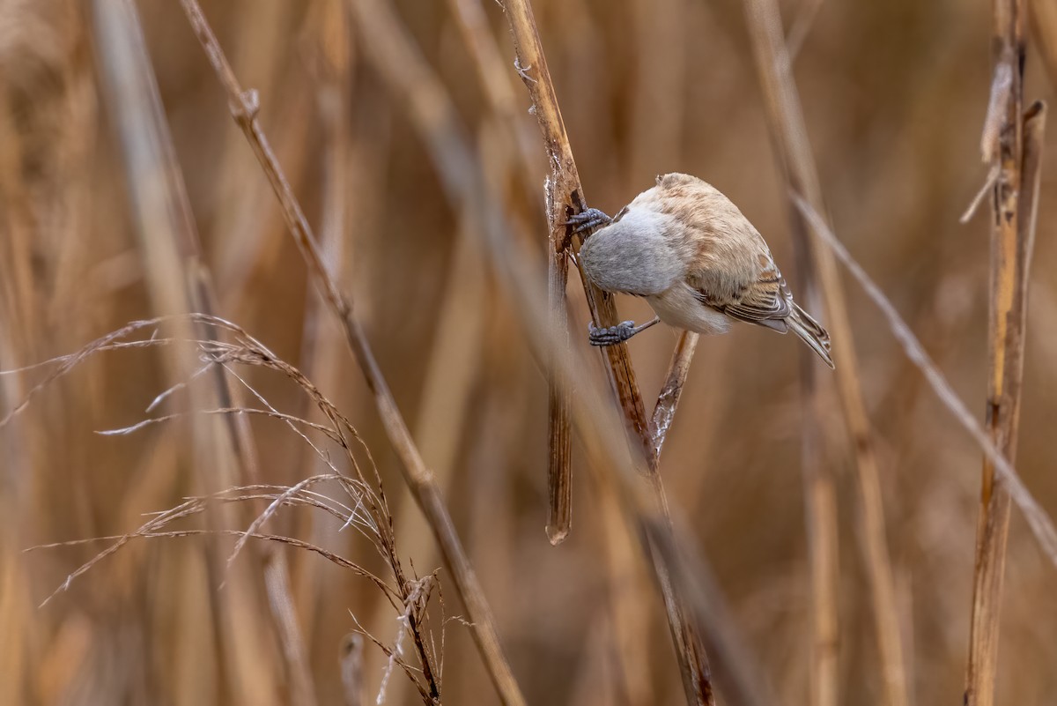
- the dry reed stalk near <672, 388> vs the spot at pixel <139, 583> closest: the dry reed stalk near <672, 388>
- the spot at pixel <451, 339> or the golden brown stalk near <559, 407> in front: the golden brown stalk near <559, 407>
- distance from the spot at pixel <690, 291> to the golden brown stalk near <559, 407>: 82 millimeters
- the small bird near <689, 264> observed depth: 429 millimeters
